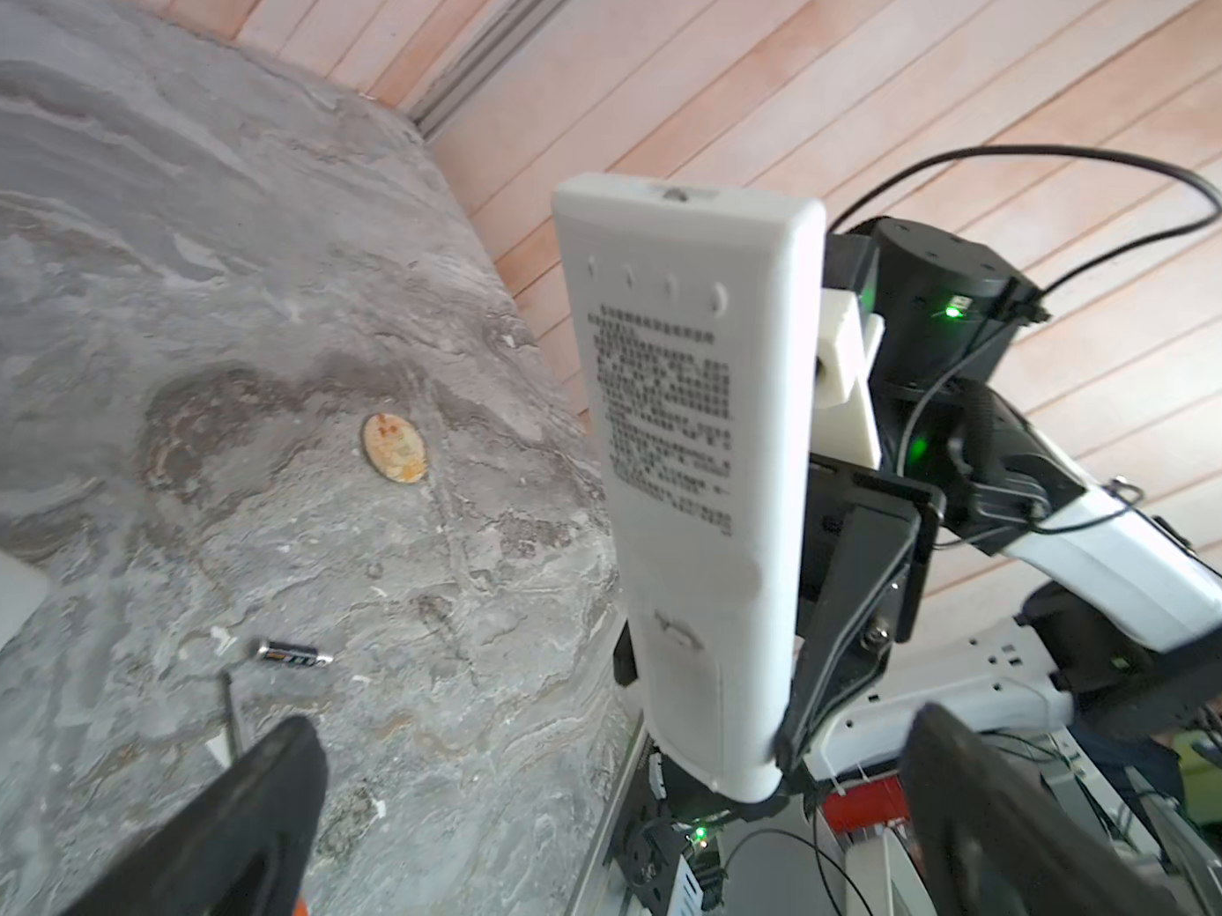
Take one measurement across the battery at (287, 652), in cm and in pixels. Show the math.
Actual size ≈ 3.9 cm
Edges: (257, 648), (332, 660)
Apparent size = √((332 − 257)² + (660 − 648)²) = 76 px
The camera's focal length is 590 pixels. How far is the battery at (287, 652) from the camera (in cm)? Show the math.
Distance from the camera = focal length × actual size / apparent size = 590 × 3.9 / 76 = 30.3 cm
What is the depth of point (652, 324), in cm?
10.6
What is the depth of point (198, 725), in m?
0.278
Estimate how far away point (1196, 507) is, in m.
0.658
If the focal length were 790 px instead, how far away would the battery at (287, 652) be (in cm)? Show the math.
Distance from the camera = focal length × actual size / apparent size = 790 × 3.9 / 76 = 40.5 cm
